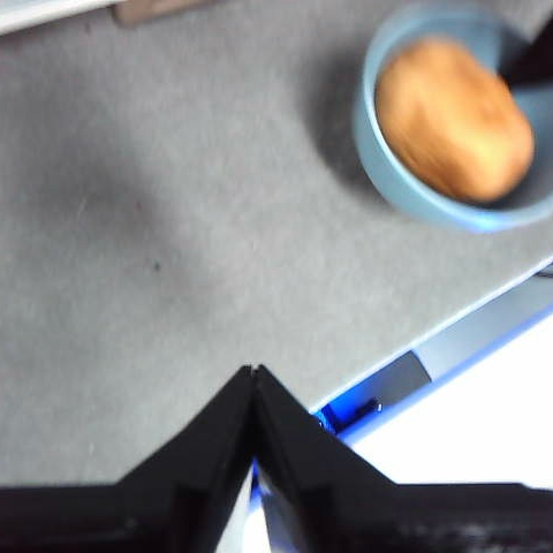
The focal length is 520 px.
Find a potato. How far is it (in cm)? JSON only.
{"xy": [449, 118], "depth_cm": 25.9}
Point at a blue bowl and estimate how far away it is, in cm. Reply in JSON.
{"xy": [550, 104], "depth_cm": 28.2}
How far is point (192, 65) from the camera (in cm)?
31.6
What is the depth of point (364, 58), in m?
0.339
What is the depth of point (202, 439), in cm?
9.2
